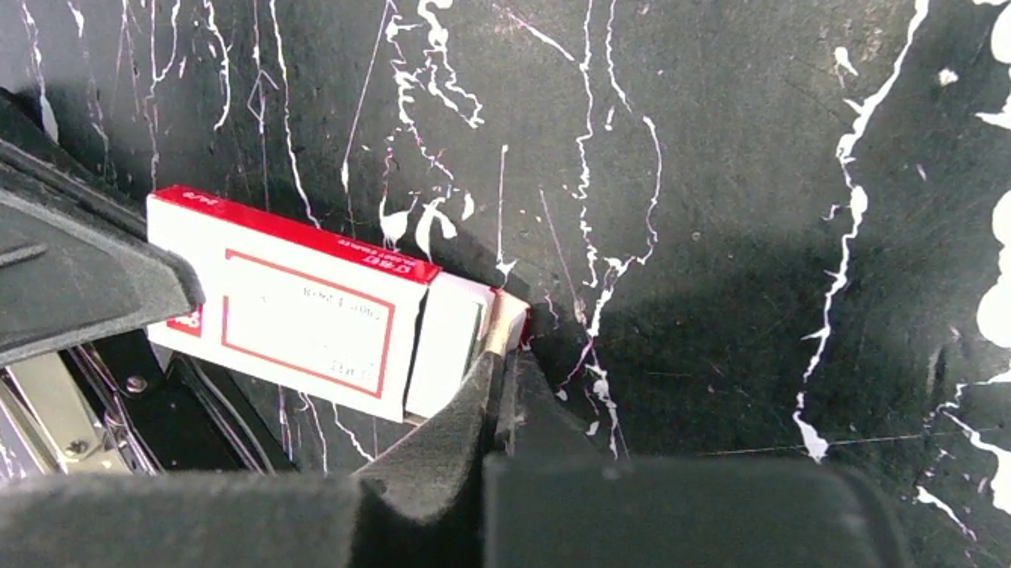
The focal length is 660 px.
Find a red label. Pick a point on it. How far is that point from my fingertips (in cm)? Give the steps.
Where the fingertips would meet: at (505, 366), depth ≈ 14.9 cm
Red label: at (348, 250), depth ≈ 14.7 cm
Ahead = object depth - fingertip depth = 14.7 - 14.9 = -0.2 cm
Right of the fingertips ≈ -3.5 cm
Down from the fingertips ≈ -2.6 cm
Straight-line distance = √(ahead² + right² + down²) = √((-0.2)² + (-3.5)² + (-2.6)²) = 4.4 cm
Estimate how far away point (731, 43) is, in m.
0.111
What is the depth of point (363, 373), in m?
0.154
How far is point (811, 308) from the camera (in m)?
0.116
